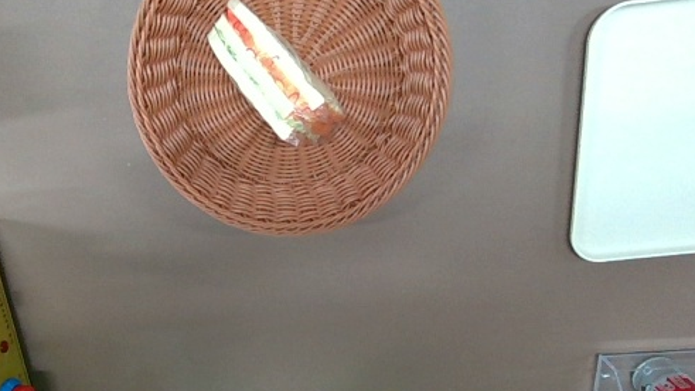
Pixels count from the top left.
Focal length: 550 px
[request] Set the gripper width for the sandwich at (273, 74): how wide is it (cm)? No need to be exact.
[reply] It measures about 5 centimetres.
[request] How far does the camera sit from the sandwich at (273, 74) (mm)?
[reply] 449 millimetres from the camera.
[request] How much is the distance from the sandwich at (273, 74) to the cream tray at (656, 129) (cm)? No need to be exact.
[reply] Around 40 centimetres, point to point.
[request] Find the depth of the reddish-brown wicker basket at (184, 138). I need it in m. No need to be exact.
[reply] Its depth is about 0.55 metres.
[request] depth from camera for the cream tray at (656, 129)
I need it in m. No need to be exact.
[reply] About 0.55 metres.
